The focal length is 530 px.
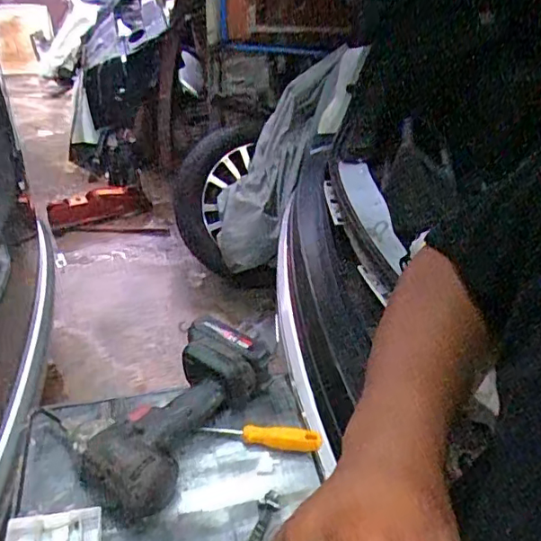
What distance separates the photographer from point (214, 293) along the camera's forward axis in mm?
2114

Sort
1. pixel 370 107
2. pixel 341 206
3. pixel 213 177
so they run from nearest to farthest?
pixel 341 206 < pixel 370 107 < pixel 213 177

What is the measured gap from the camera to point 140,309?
1.958m

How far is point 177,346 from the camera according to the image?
189.6 cm

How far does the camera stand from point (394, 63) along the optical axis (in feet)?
5.988

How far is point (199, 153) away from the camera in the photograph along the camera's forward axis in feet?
7.015

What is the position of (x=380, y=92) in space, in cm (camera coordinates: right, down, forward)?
(37.2, -60.3, 179.4)

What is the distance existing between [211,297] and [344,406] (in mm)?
841

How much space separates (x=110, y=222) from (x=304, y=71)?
1.064 m

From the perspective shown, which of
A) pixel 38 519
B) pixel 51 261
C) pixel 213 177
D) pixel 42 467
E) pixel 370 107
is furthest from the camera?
pixel 51 261

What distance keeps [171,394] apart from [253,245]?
4.130 ft

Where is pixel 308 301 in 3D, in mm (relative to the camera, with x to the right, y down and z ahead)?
(105, 86, 1464)

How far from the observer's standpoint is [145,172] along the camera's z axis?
2478 mm

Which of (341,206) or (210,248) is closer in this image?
(341,206)

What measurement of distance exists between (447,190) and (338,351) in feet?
2.069

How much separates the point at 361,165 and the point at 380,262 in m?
0.476

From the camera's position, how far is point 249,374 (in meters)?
0.627

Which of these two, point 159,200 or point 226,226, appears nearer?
point 226,226

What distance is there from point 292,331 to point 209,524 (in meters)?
0.944

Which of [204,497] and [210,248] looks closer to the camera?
[204,497]

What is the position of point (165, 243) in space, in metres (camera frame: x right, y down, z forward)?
(-0.457, -0.120, 2.316)

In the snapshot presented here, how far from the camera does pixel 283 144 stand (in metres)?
2.054

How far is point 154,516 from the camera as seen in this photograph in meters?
0.540
